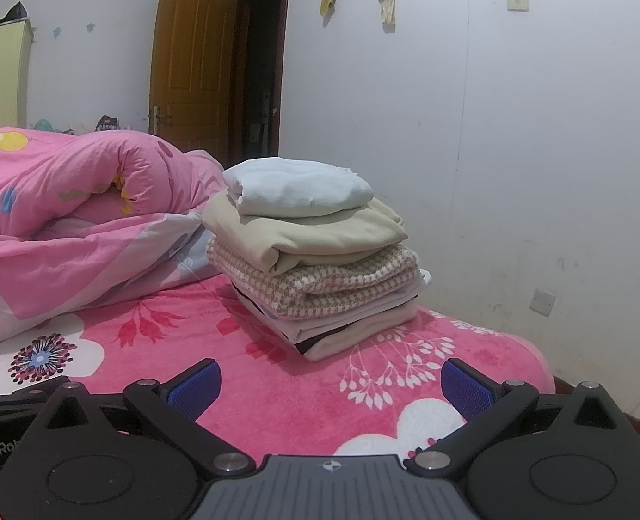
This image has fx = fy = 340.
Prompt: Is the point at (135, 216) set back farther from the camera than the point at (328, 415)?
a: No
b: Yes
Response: b

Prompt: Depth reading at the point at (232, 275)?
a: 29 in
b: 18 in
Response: b

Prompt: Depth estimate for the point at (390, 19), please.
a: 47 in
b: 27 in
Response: a

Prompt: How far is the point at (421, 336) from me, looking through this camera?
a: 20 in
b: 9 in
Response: a

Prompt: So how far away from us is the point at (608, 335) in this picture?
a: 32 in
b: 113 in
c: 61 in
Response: a

